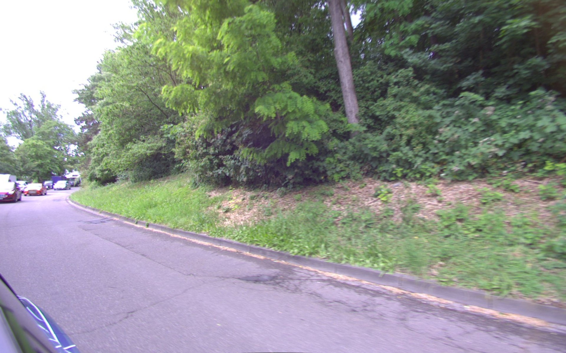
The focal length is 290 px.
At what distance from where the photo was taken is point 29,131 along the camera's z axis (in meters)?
69.1

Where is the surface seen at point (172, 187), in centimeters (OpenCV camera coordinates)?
(-546, 61, 1509)

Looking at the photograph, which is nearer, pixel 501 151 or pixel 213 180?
pixel 501 151

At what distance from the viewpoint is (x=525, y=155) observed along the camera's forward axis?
5527 millimetres

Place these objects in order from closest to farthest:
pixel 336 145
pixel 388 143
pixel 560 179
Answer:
pixel 560 179, pixel 388 143, pixel 336 145

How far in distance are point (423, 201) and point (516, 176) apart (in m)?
1.70

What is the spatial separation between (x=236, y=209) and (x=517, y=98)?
7.30 m

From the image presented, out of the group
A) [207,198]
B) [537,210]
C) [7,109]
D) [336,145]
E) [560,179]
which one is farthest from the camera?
[7,109]

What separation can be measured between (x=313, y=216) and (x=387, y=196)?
1.62 m

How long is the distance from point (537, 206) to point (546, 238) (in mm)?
1030

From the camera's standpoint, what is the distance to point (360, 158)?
785cm

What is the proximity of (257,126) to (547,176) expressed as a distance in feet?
23.2

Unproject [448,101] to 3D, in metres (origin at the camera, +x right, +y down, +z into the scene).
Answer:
(3.79, -1.60, 6.56)

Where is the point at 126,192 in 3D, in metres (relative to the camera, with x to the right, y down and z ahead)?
(-9.68, 1.08, 18.69)

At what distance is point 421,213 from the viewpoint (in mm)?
5413

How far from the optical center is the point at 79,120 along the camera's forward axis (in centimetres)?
3049

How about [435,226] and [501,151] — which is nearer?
[435,226]

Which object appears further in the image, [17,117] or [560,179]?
[17,117]

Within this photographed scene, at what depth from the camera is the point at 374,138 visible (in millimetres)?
8169

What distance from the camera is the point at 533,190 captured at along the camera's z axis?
4.95 meters

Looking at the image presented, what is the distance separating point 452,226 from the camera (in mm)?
4829

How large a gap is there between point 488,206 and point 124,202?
14937 mm

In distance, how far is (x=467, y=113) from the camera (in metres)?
6.44
